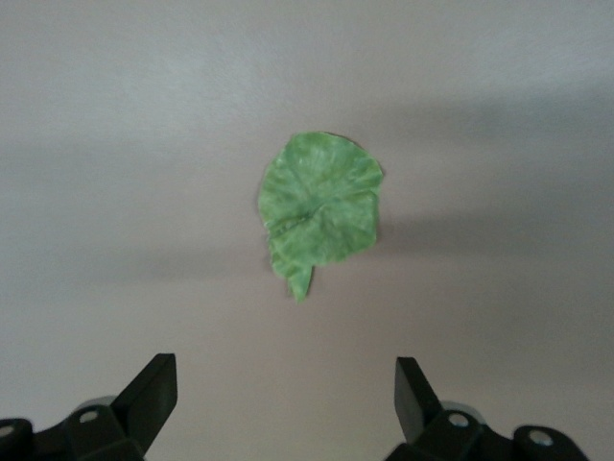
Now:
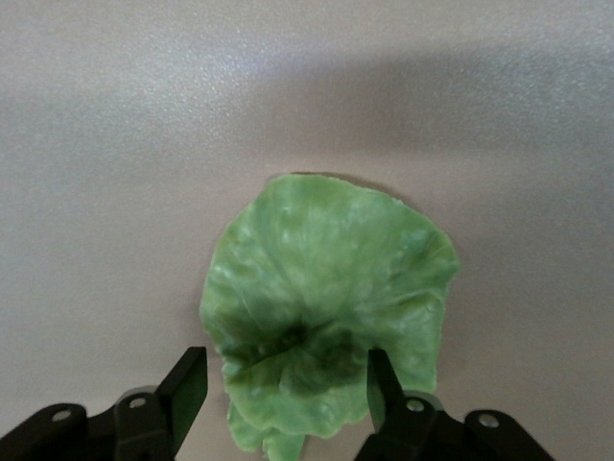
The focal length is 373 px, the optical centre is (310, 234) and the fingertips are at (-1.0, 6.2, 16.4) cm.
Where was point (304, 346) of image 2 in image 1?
[310, 216]
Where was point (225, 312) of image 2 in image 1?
[271, 202]
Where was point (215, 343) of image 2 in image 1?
[265, 219]
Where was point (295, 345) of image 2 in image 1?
[306, 216]
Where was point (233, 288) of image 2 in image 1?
[274, 189]
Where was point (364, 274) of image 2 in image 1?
[337, 178]
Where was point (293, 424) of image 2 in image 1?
[305, 260]
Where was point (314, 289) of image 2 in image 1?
[314, 186]
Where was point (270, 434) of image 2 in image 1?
[292, 272]
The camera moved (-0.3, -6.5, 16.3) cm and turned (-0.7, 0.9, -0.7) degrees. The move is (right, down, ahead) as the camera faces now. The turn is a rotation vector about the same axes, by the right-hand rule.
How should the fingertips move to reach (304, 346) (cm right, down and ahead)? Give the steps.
In image 1: (310, 216)
Lens distortion: small
With the camera's turn undone = (310, 216) rotated by (0.7, -0.9, 0.7) degrees = (304, 211)
Disparity in y = 211 - 346 = -135 px
Pixels from centre = 211 - 234 = -23 px
Depth = (focal length × move down - pixels from centre × move ahead) / disparity = (373 × (-6.5) - (-23) × 16.3) / (-135) = (-2424.5 - (-374.9)) / (-135) = -2049.6 / (-135) = 15.2 cm
Right of the camera = (x - centre x) × depth / focal length = (304 - 310) × 15.2 / 373 = -0.2 cm
Down from the camera = (y - centre y) × depth / focal length = (346 - 234) × 15.2 / 373 = 4.6 cm
From the fingertips = (right, down, depth) - fingertips = (-0.2, 4.6, 15.2) - (-1.0, 6.2, 16.4) = (0.8, -1.6, -1.2) cm
Would closing now pinch that exact spot? maybe
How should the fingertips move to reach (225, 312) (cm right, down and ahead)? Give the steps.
In image 1: (271, 202)
Lens distortion: small
With the camera's turn undone = (271, 202) rotated by (0.7, -0.9, 0.7) degrees = (265, 197)
Disparity in y = 197 - 312 = -115 px
Pixels from centre = 197 - 234 = -37 px
Depth = (focal length × move down - pixels from centre × move ahead) / disparity = (373 × (-6.5) - (-37) × 16.3) / (-115) = (-2424.5 - (-603.1)) / (-115) = -1821.4 / (-115) = 15.8 cm
Right of the camera = (x - centre x) × depth / focal length = (225 - 310) × 15.8 / 373 = -3.6 cm
Down from the camera = (y - centre y) × depth / focal length = (312 - 234) × 15.8 / 373 = 3.3 cm
From the fingertips = (right, down, depth) - fingertips = (-3.6, 3.3, 15.8) - (-1.0, 6.2, 16.4) = (-2.6, -2.9, -0.6) cm
Would closing now pinch that exact spot? no
